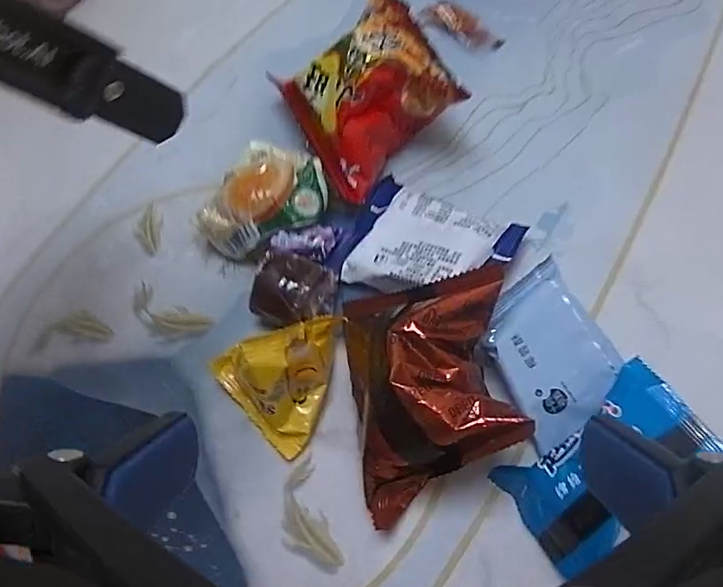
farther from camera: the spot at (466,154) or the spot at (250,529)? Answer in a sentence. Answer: Given the spot at (466,154) and the spot at (250,529), the farther one from the lens is the spot at (466,154).
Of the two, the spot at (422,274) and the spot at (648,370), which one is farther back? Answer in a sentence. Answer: Measured from the camera, the farther of the spot at (422,274) and the spot at (648,370) is the spot at (422,274).
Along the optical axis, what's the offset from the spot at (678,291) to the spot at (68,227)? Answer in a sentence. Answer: Behind the spot at (678,291), at a greater camera distance, sits the spot at (68,227), by 66 mm.
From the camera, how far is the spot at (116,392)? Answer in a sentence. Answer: The spot at (116,392) appears at a camera distance of 310 mm.
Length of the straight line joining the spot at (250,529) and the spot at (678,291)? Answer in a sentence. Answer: The Euclidean distance from the spot at (250,529) to the spot at (678,291) measures 238 mm.
